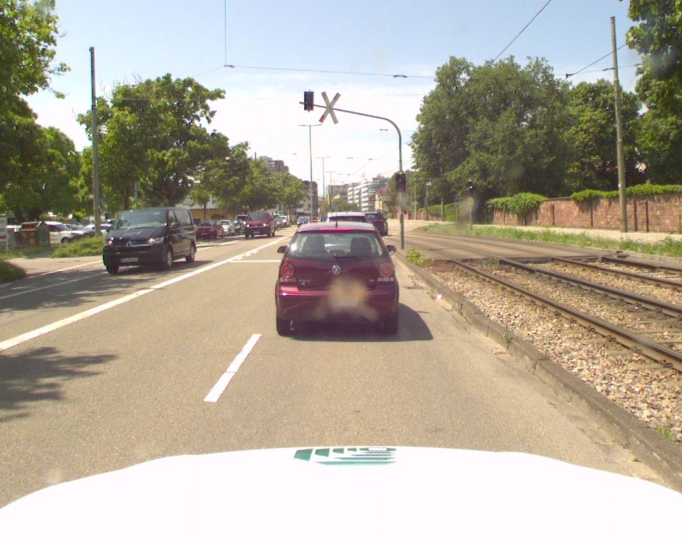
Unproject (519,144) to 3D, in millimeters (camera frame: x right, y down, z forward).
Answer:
(17254, -12014, 60292)

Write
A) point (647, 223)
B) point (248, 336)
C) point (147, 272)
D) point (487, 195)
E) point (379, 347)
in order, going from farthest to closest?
point (487, 195)
point (647, 223)
point (147, 272)
point (248, 336)
point (379, 347)

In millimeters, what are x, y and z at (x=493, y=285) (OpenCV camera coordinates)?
(3168, 313, 13296)

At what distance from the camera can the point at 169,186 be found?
47483 millimetres

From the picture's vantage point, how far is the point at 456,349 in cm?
732

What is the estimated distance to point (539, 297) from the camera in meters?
10.6

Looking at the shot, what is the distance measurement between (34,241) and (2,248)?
12.1 ft

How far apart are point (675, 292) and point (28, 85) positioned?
61.9 feet

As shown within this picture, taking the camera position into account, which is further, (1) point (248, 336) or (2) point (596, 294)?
(2) point (596, 294)

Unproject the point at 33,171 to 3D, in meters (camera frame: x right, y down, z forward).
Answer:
(-18.73, -5.91, 37.57)

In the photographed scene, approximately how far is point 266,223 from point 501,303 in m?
36.7

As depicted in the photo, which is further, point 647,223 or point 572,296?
point 647,223

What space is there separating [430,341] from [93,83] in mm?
30414

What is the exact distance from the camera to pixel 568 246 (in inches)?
924

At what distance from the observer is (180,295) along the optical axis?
12382 millimetres

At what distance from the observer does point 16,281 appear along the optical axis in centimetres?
1834

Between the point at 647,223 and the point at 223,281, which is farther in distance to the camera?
the point at 647,223

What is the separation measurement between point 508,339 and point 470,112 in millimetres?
62257

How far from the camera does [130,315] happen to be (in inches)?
389

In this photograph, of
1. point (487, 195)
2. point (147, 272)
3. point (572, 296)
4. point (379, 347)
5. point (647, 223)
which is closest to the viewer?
point (379, 347)

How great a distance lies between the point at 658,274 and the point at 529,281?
3374 mm

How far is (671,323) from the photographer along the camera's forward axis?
342 inches

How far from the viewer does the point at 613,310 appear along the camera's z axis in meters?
9.89
